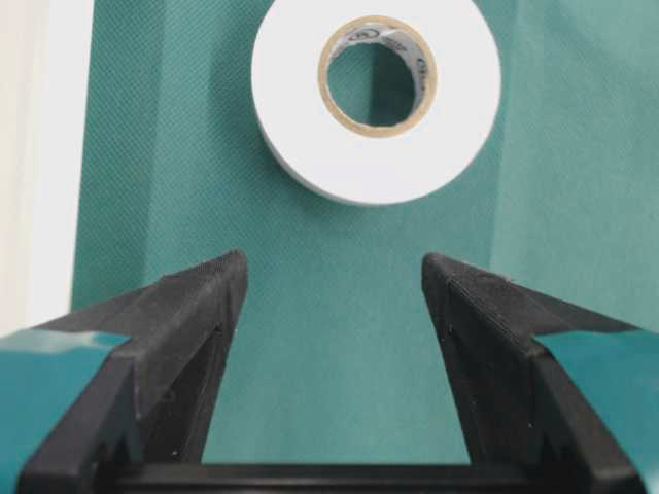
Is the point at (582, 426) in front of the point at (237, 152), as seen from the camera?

yes

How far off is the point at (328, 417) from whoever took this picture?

21.2 centimeters

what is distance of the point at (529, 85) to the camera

22.0 centimeters

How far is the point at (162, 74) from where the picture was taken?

20.6 centimeters

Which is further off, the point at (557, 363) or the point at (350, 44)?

the point at (350, 44)

